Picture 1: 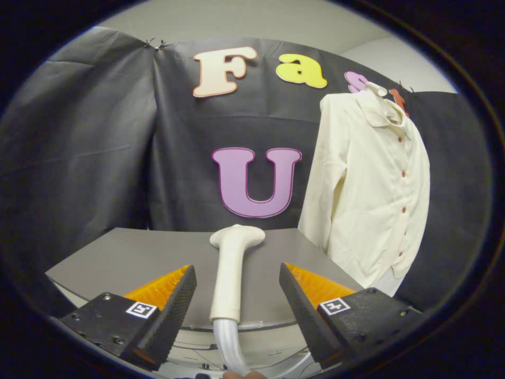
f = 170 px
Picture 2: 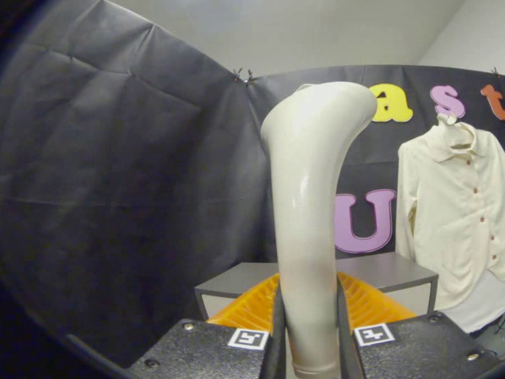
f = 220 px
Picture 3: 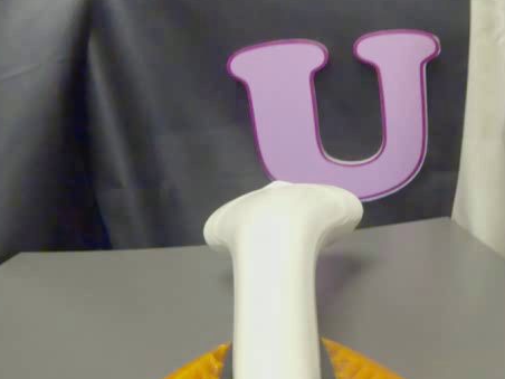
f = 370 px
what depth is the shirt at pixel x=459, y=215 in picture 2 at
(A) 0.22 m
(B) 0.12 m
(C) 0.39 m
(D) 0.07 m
C
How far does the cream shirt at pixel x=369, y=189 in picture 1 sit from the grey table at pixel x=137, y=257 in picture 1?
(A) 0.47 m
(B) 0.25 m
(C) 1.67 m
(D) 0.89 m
A
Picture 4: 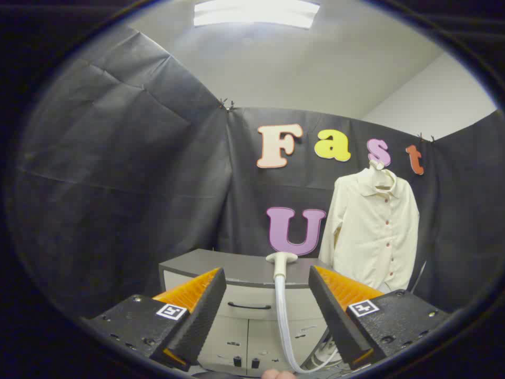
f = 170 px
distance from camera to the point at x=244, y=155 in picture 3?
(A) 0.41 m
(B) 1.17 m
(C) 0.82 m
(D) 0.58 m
D
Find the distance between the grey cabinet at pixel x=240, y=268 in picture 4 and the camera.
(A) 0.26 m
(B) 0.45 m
B
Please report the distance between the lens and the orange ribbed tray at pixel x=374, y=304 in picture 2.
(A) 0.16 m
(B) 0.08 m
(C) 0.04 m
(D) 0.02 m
B
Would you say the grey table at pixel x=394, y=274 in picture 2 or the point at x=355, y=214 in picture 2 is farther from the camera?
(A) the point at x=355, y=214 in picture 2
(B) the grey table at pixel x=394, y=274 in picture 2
A
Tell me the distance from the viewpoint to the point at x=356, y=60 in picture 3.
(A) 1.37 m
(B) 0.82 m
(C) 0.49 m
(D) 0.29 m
C
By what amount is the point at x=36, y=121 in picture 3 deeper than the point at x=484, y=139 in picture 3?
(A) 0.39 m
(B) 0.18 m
B
